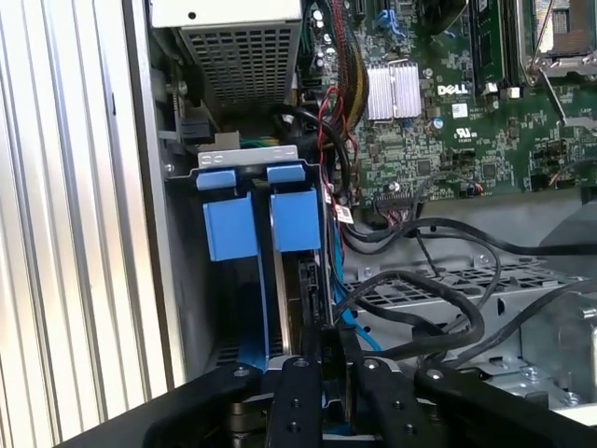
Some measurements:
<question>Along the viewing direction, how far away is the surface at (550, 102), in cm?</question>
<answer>31.8 cm</answer>
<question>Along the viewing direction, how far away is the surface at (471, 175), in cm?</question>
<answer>31.3 cm</answer>
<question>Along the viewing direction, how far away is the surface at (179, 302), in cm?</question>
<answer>15.7 cm</answer>
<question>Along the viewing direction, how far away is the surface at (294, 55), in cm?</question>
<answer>18.7 cm</answer>
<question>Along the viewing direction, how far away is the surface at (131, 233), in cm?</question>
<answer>31.1 cm</answer>
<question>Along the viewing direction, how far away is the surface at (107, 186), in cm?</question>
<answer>30.8 cm</answer>
